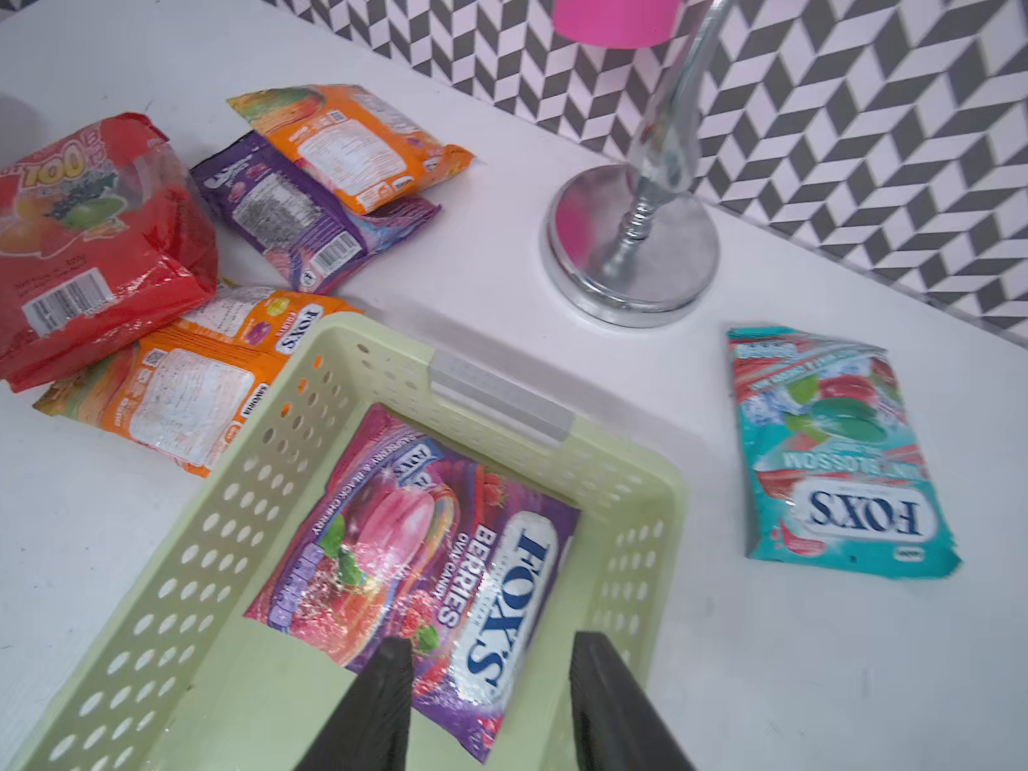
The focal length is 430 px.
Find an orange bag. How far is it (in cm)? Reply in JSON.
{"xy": [347, 137], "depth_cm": 36.0}
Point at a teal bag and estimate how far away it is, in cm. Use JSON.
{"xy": [843, 496], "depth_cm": 28.8}
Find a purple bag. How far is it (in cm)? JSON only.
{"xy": [317, 242], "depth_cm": 33.5}
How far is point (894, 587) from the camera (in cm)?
28.2
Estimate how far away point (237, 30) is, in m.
0.46
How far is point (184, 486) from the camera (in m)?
0.27
